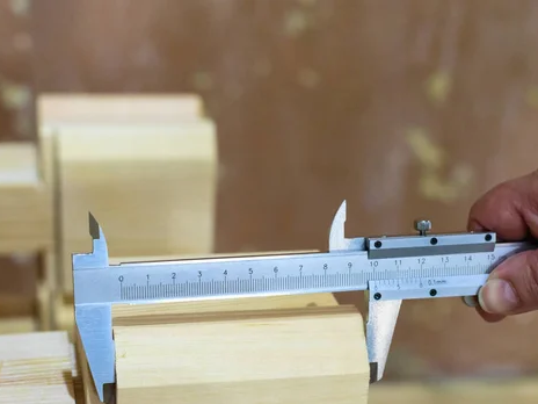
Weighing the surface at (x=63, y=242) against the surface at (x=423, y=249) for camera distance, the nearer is the surface at (x=423, y=249).
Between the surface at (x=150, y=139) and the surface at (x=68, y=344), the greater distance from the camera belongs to the surface at (x=150, y=139).
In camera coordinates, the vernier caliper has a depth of 410 millimetres.
